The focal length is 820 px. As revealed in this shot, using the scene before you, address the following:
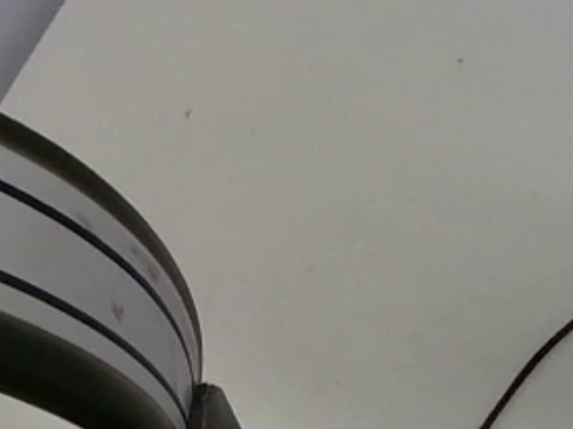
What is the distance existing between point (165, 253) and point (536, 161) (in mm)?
444

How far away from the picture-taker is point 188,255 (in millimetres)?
652

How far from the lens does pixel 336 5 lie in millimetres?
692

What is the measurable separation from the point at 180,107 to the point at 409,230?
0.898 feet

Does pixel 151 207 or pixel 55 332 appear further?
pixel 151 207

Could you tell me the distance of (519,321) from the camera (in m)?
0.491

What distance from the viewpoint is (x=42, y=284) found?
0.305ft

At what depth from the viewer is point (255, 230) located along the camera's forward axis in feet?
2.062

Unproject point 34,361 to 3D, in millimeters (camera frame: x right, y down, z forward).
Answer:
(-28, 16, 88)

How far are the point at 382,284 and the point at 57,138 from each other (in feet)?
1.362

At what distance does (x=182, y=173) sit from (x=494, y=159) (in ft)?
0.879

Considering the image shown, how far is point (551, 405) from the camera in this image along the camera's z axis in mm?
459

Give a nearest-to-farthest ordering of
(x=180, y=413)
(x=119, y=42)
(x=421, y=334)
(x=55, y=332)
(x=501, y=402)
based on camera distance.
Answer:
(x=55, y=332) → (x=180, y=413) → (x=501, y=402) → (x=421, y=334) → (x=119, y=42)

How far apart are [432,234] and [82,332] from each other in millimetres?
468

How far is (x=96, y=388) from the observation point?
0.094m

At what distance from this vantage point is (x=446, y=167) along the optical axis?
0.566 meters

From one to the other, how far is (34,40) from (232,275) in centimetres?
47.3

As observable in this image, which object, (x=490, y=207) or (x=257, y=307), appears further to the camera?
(x=257, y=307)

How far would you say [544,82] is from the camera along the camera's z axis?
0.558 m

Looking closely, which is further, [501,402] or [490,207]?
[490,207]

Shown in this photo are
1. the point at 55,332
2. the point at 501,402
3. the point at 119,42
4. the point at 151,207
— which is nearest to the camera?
the point at 55,332

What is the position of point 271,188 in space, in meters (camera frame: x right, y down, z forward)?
(-0.012, -0.019, 0.638)

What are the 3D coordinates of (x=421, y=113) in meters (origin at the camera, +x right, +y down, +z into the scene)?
(0.094, -0.070, 0.597)
